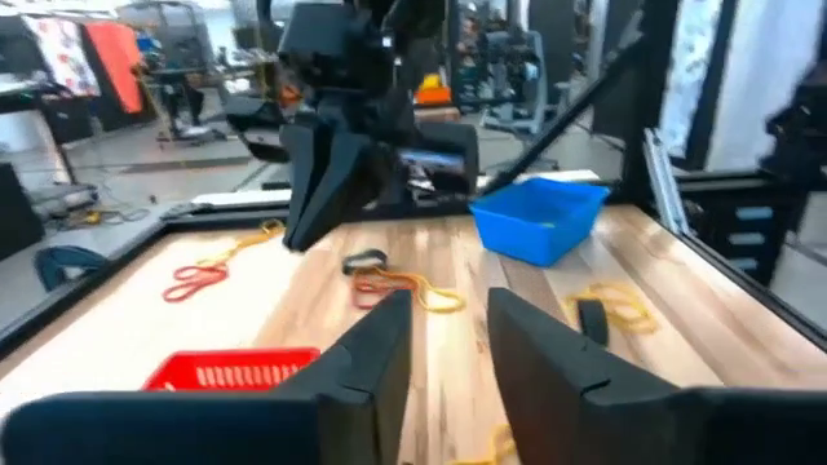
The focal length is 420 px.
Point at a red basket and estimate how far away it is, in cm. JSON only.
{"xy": [222, 370], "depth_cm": 29.6}
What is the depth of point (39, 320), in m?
0.438
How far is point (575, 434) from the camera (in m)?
0.061
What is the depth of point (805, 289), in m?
1.777
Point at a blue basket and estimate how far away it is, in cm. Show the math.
Pixel: (538, 207)
Endpoints: (473, 212), (591, 229)
Size in pixels = √((591 − 473)² + (229 − 212)²) = 119 px
True size ≈ 15.4 cm
Distance = focal length × true size ÷ size in pixels = 420 × 15.4 ÷ 119 = 54.4 cm
